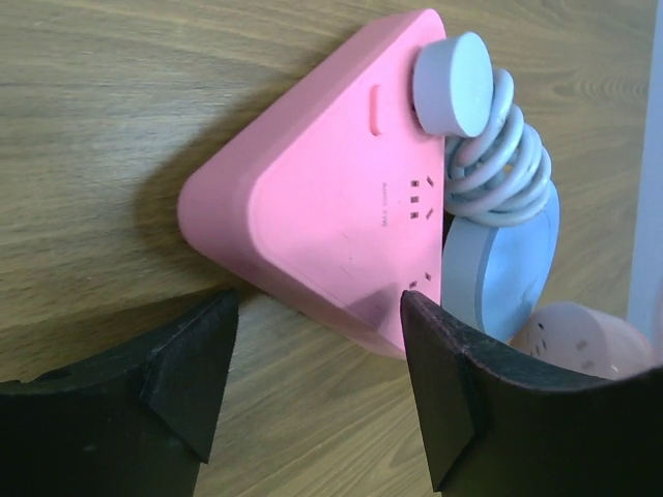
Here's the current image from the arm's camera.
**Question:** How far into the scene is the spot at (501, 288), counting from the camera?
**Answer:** About 22 cm

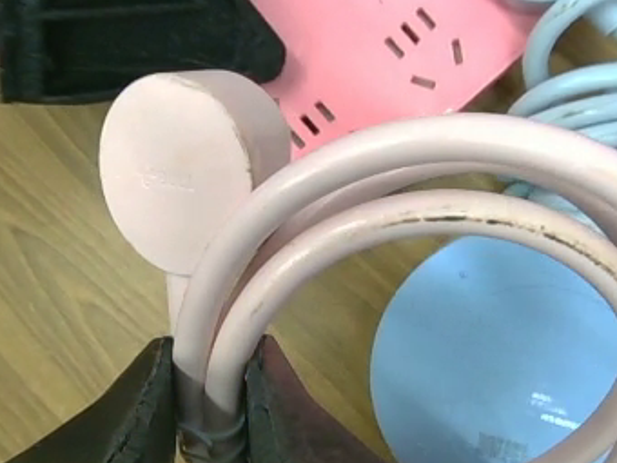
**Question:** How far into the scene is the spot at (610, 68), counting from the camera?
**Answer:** About 21 cm

